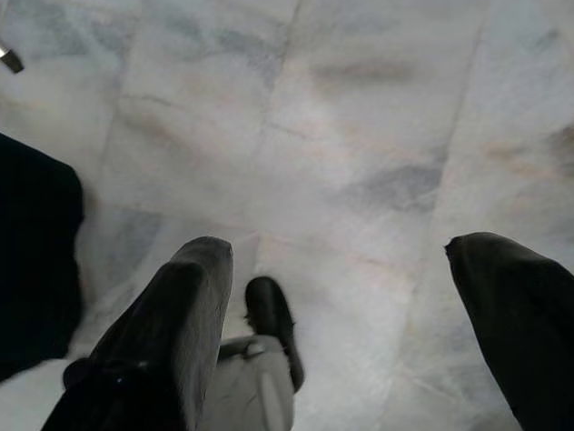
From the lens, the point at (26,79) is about 69.4 centimetres away.
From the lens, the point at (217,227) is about 66.4 centimetres away.
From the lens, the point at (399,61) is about 64.0 centimetres away.
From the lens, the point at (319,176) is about 65.0 centimetres away.
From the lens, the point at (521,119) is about 62.5 centimetres away.
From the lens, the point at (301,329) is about 64.7 centimetres away.
